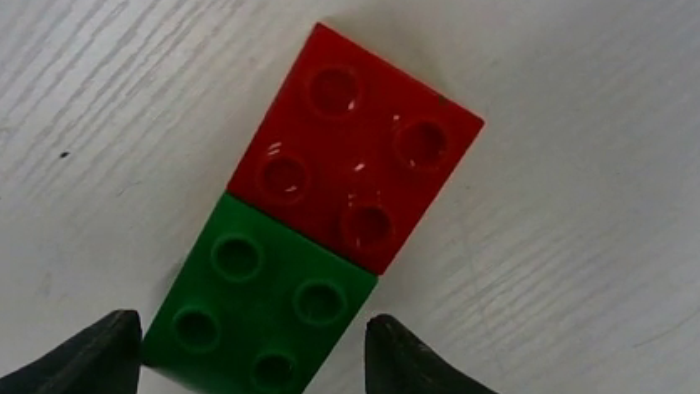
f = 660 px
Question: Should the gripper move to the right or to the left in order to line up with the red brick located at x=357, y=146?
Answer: right

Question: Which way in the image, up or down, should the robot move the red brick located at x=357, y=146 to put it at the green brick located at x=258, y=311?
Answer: down

